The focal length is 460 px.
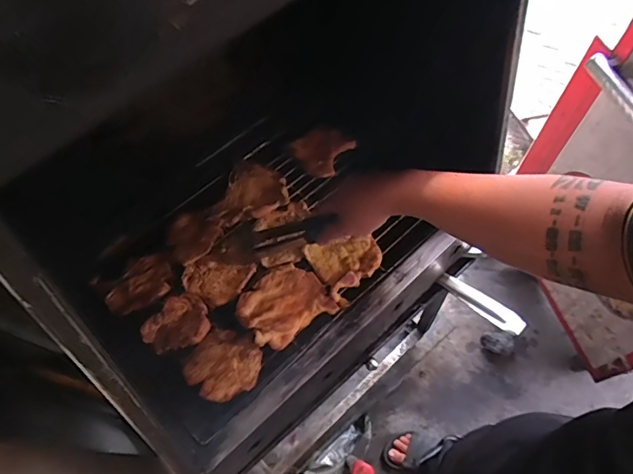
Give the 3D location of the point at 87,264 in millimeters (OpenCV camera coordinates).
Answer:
(-371, 45, 745)

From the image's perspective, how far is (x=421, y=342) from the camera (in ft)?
4.70

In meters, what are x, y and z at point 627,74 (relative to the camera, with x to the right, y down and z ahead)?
(0.572, -0.300, 0.846)

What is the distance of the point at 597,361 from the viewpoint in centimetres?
120.6

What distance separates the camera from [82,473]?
0.51 m

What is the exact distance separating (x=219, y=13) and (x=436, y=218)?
13.78 inches

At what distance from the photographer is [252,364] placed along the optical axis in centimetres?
64.1

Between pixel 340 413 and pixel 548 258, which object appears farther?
pixel 340 413

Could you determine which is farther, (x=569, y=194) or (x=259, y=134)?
(x=259, y=134)

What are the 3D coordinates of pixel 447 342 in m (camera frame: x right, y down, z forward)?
(0.432, 0.350, 1.521)

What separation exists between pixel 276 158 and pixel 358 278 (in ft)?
0.96

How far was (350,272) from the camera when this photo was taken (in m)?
0.70

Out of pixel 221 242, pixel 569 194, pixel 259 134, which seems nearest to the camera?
pixel 569 194

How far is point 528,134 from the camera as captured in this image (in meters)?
1.98

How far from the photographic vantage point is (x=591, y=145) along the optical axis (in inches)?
39.26

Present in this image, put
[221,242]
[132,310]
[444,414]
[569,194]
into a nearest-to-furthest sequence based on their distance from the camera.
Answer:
1. [569,194]
2. [132,310]
3. [221,242]
4. [444,414]

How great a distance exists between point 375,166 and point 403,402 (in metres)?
0.90

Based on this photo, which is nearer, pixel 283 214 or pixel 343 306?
pixel 343 306

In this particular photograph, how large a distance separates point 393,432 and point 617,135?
1025mm

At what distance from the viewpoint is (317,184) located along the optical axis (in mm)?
792

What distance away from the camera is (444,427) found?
4.658 ft

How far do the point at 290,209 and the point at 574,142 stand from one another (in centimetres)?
72.1

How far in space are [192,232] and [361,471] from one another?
0.46 meters
